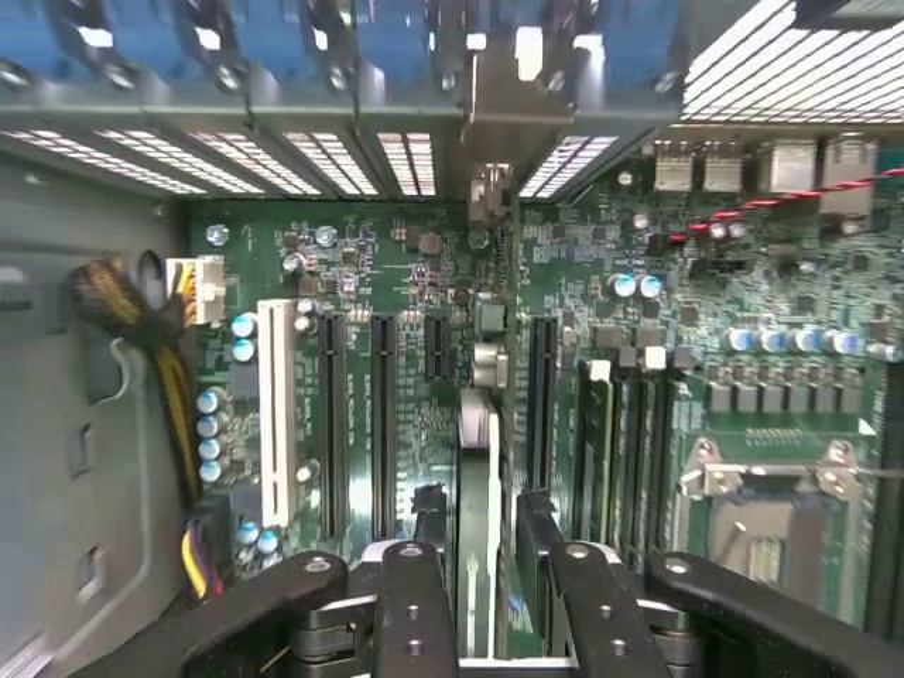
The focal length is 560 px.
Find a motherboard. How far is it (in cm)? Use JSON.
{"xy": [685, 384], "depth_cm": 21.9}
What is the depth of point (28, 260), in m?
0.14
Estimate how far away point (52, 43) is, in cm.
9.3
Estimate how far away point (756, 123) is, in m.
0.17
